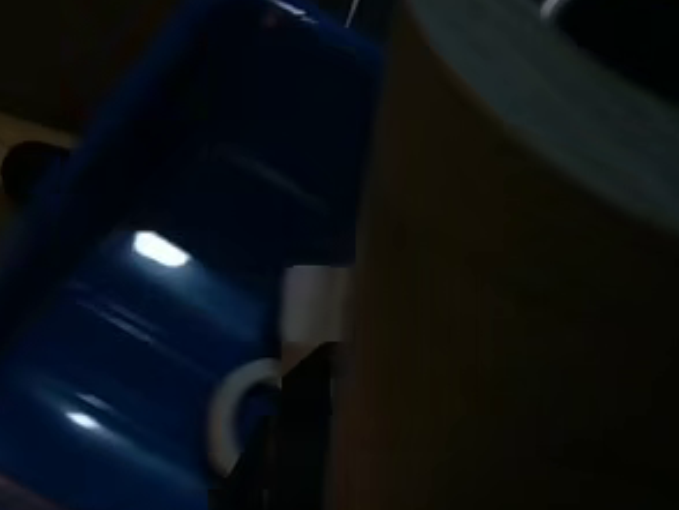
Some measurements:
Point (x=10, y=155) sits 34.8 inches from the camera.
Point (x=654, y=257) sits 1.6 inches from the camera.
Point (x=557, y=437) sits 1.9 inches from the camera.
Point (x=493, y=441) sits 2.1 inches from the camera.
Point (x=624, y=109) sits 1.7 inches from the camera.
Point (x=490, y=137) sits 1.7 inches from the camera.
